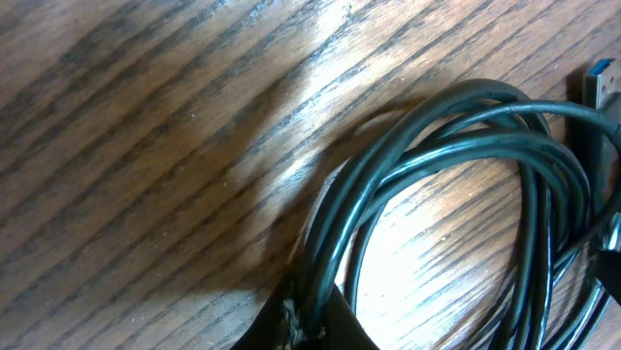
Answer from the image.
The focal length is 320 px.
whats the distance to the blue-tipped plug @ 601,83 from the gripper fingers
Measured at the fingertips, my distance to the blue-tipped plug @ 601,83 is 11.9 centimetres.
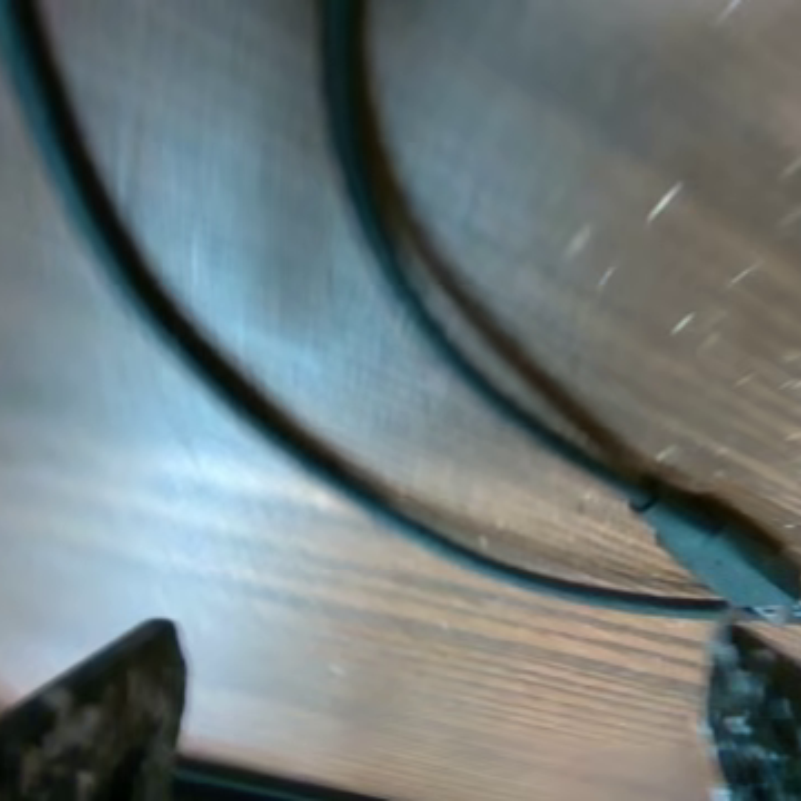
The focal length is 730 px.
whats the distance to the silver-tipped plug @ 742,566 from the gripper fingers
Measured at the fingertips, my distance to the silver-tipped plug @ 742,566 is 6.9 centimetres.
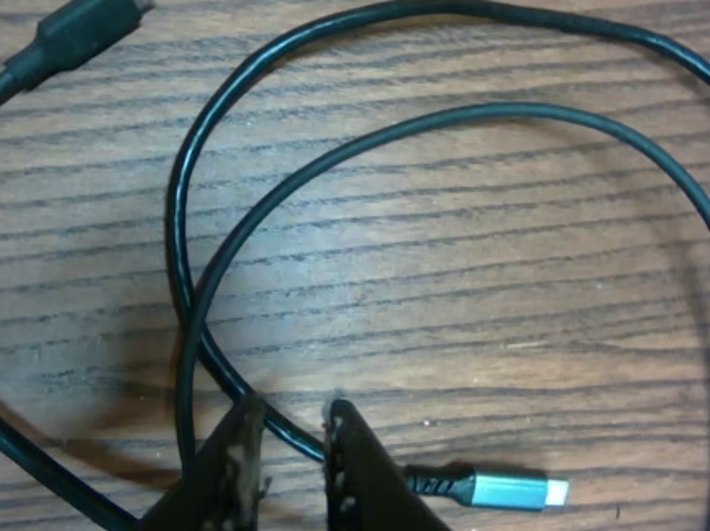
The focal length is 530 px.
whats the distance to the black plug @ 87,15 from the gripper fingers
Measured at the fingertips, my distance to the black plug @ 87,15 is 10.7 centimetres.
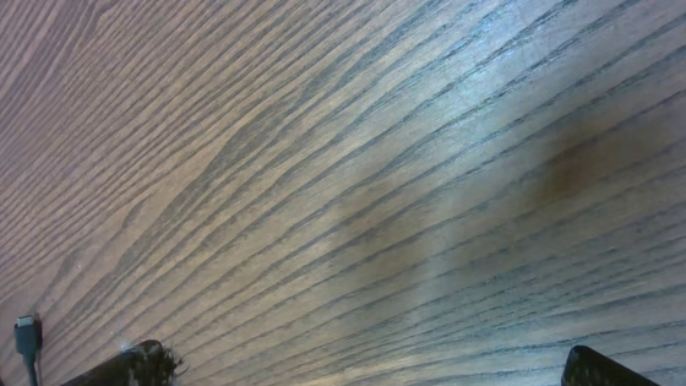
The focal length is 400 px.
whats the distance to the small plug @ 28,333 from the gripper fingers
Measured at the fingertips, my distance to the small plug @ 28,333 is 30.6 centimetres.
